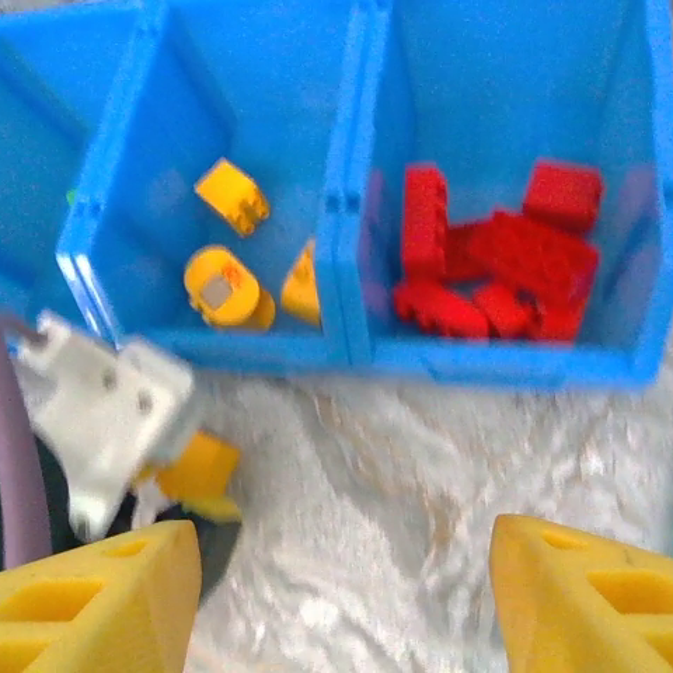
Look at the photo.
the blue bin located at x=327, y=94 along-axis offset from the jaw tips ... 38.1 cm.
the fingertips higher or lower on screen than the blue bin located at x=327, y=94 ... Lower.
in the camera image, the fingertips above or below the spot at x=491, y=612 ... Above.
